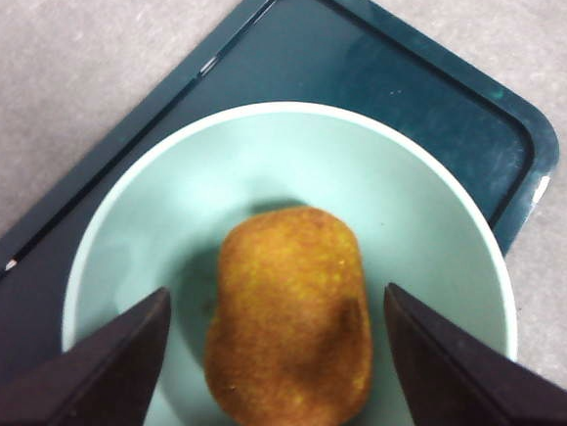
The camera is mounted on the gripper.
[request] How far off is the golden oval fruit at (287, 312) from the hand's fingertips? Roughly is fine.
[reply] Approximately 1 centimeter.
